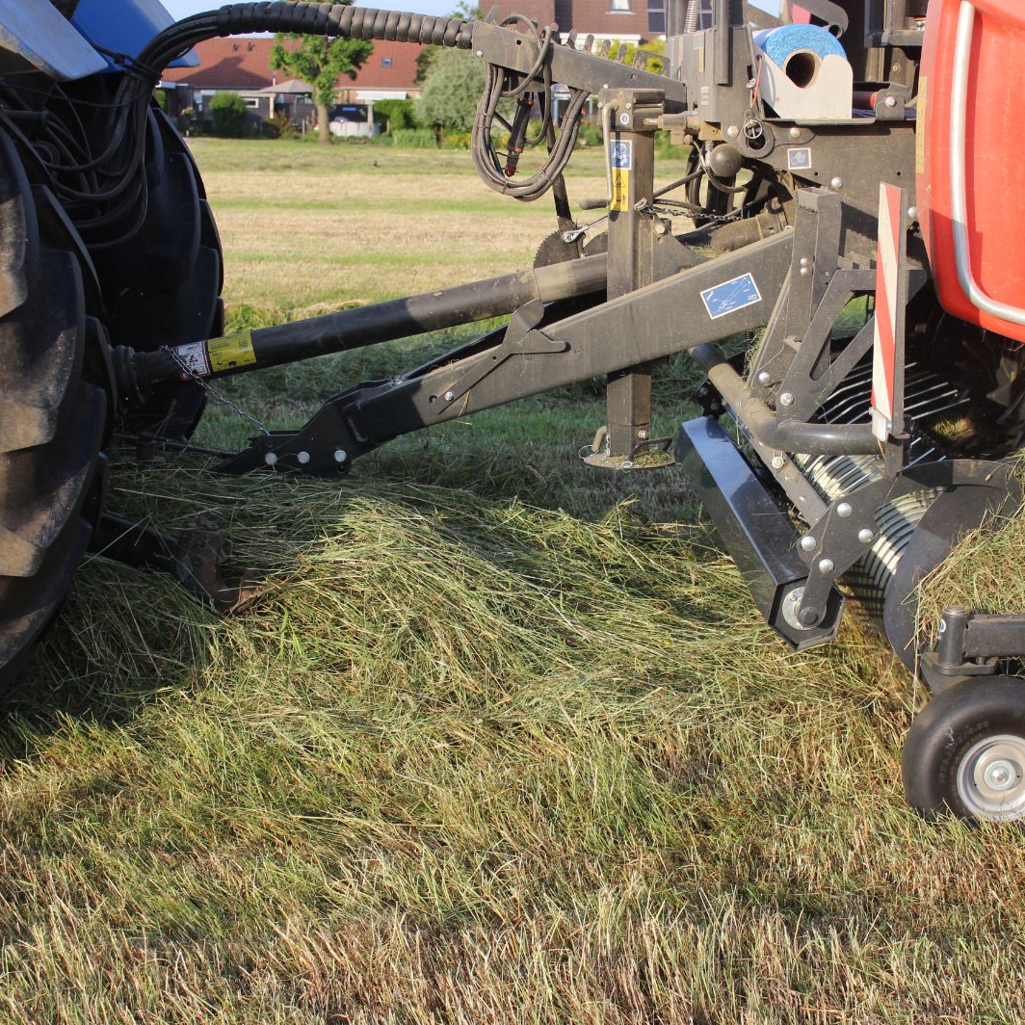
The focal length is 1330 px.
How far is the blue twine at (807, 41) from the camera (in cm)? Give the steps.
Endpoints: (759, 49), (839, 40)
Real span ≈ 19.4 cm
Span in the image = √((839 − 759)² + (49 − 40)²) = 81 px
Distance = focal length × real span / span in the image = 1330 × 19.4 / 81 = 318.5 cm
